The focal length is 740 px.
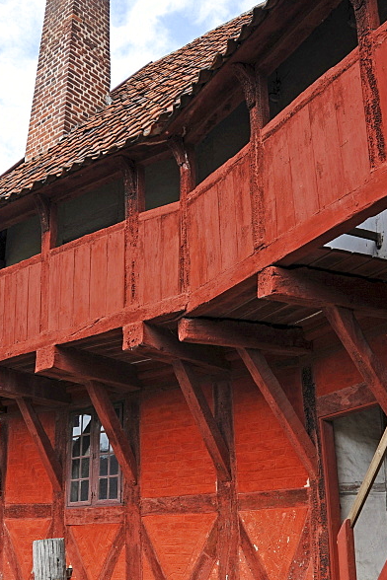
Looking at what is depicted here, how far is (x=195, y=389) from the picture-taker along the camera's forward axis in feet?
26.3

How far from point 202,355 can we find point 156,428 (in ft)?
5.09

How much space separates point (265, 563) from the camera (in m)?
7.53

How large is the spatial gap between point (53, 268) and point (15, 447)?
11.6ft

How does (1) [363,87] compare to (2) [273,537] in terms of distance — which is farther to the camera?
(2) [273,537]

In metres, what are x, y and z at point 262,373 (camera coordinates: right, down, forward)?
(0.66, 0.81, 7.10)

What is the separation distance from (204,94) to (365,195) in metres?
2.66

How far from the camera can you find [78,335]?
8375 millimetres

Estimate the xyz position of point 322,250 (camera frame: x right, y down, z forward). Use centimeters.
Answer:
(99, -30, 572)

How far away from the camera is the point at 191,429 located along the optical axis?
8764mm

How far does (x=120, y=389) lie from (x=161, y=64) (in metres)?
5.67

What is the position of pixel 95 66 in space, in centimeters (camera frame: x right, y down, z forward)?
(-176, -398, 1366)

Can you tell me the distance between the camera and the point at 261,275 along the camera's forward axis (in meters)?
6.01

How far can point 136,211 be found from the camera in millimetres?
8313

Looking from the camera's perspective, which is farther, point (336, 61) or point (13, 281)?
point (13, 281)

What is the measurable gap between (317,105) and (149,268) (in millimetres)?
2768

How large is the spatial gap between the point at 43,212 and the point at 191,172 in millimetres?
2441

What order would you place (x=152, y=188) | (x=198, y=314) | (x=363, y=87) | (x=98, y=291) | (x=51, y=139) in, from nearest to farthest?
1. (x=363, y=87)
2. (x=198, y=314)
3. (x=98, y=291)
4. (x=152, y=188)
5. (x=51, y=139)

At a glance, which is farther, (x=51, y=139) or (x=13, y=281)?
(x=51, y=139)

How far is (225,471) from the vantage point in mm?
8108

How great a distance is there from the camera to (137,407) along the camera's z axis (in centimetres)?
949

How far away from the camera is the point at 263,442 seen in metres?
7.90

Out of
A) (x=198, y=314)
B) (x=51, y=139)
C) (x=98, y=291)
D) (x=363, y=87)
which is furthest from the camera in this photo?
(x=51, y=139)
